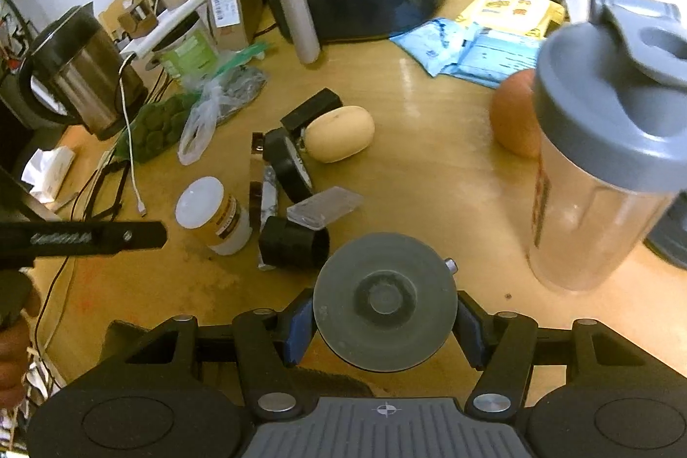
Q1. Leaving out the nearer of the steel kettle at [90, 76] and the grey disc to the camera, is the grey disc the one left?
A1. no

Q2. Excluding the object nearer the right edge of the view, which one remains, the grey disc or the steel kettle?
A2. the steel kettle

Q3. Which way should I slide the crop box to centre the steel kettle, left or right?
A3. left

Q4. A robot must accept the correct claim about distance to the camera. Which does it accept: the grey disc is nearer or the steel kettle is nearer?
A4. the grey disc is nearer

Q5. A curtain is lowered over the photo from its top edge. Which of the steel kettle or the grey disc gets covered first?
A5. the steel kettle

